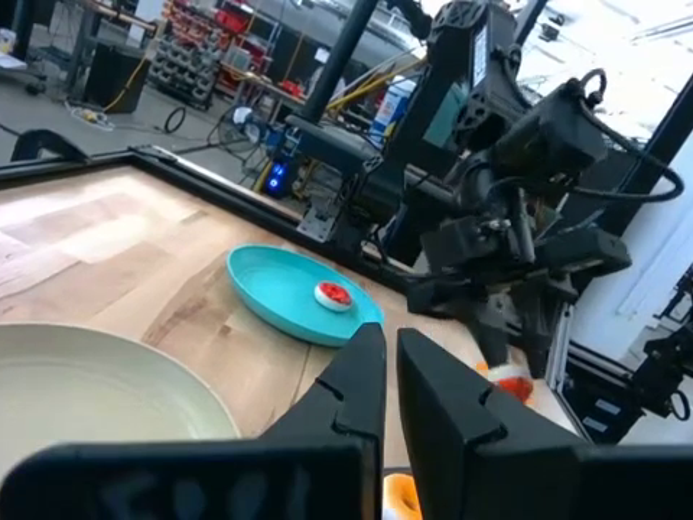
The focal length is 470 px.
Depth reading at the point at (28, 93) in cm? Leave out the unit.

285.6

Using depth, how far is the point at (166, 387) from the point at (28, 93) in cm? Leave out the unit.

333.5

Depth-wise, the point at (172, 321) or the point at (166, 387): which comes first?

point at (166, 387)

